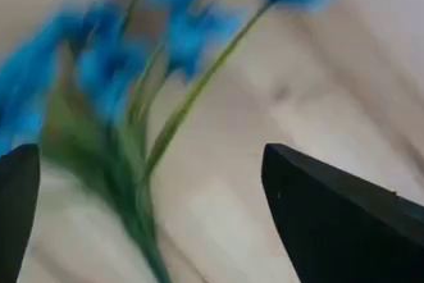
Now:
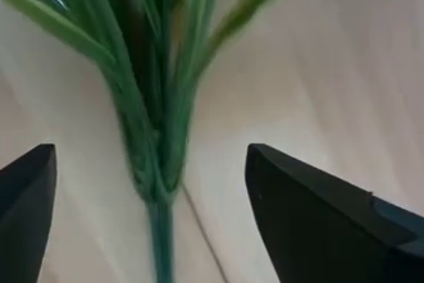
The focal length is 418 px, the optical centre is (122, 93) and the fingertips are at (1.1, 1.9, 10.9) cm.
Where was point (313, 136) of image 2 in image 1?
[229, 196]
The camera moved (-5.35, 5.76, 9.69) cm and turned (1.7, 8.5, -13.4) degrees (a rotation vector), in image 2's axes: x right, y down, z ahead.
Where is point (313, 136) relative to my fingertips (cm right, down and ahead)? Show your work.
In image 1: (229, 196)
Lens distortion: small
Without the rotation = (229, 196) rotated by (-1.7, -8.5, 13.4) degrees = (138, 221)
Disparity in x = 138 - 313 = -175 px
Pixels from centre = 138 - 122 = 16 px
Depth = (focal length · move right - pixels from centre · move ahead) / disparity = (418 · (-5.35) - 16 · 9.69) / (-175) = (-2236.3 - 155.04) / (-175) = -2391.34 / (-175) = 13.7 cm
Right of the camera = (x - centre x) · depth / focal length = (313 - 122) · 13.7 / 418 = 6.3 cm
Down from the camera = (y - centre y) · depth / focal length = (136 - 93) · 13.7 / 418 = 1.4 cm
Offset = (right, down, depth) - fingertips = (6.3, 1.4, 13.7) - (1.1, 1.9, 10.9) = (5.2, -0.5, 2.8) cm
If I closed now, would that point be between the fingertips? no
